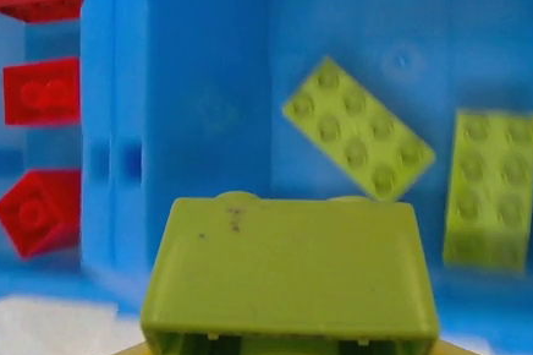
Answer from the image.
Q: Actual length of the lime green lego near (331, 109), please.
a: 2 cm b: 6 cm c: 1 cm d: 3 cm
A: b
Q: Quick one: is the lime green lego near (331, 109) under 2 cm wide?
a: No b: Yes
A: a
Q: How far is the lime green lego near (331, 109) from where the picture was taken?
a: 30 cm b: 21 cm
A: b
